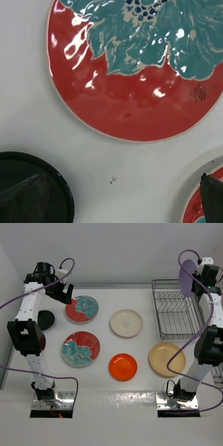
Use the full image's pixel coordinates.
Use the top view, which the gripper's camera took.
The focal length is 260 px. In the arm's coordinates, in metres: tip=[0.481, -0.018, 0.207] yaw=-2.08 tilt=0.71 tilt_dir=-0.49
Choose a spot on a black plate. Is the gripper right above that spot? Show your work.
Black plate: at (57, 212)
Going straight down, the gripper lands at: (130, 140)
Offset right in the picture ≈ -0.098 m
Offset up in the picture ≈ -0.096 m
Picture right, in the arm's axes = (cos(yaw), sin(yaw)) = (cos(-2.08), sin(-2.08)) = (-0.487, -0.873)
Picture up, in the arm's axes = (-sin(yaw), cos(yaw)) = (0.873, -0.487)
Move = offset right × picture right + offset up × picture up = -0.098 × (-0.487, -0.873) + (-0.096) × (0.873, -0.487) = (-0.036, 0.132) m
New position = tip + move = (0.481, -0.018) + (-0.036, 0.132) = (0.445, 0.114) m
Distance to move = √((-0.036)² + 0.132²) = 0.137 m
Lined up (within 0.02 m)? 0.137 ≥ 0.02, so no
